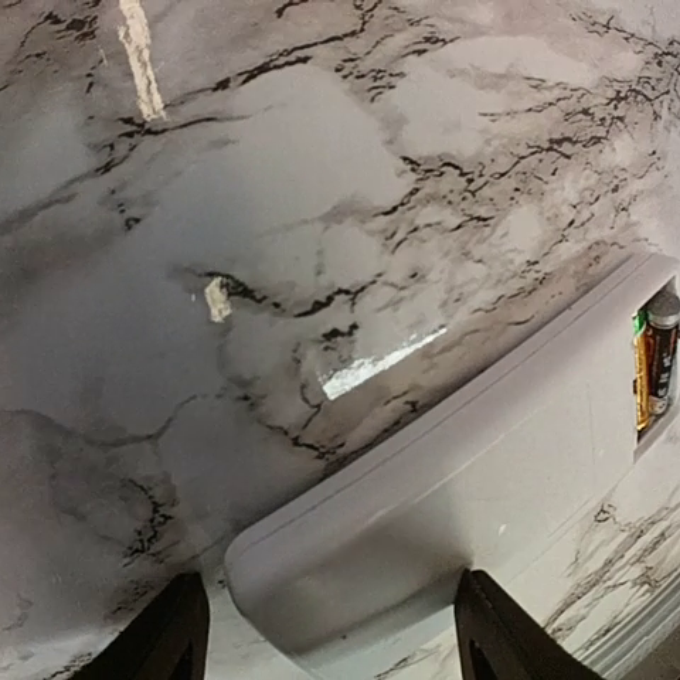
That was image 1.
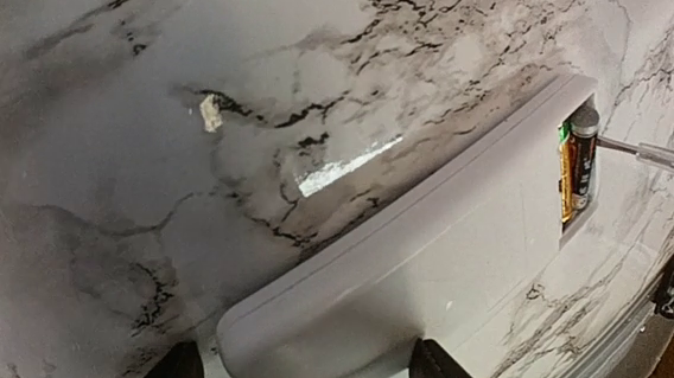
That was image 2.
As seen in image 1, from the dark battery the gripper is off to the left.
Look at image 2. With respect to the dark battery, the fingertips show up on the left side of the frame.
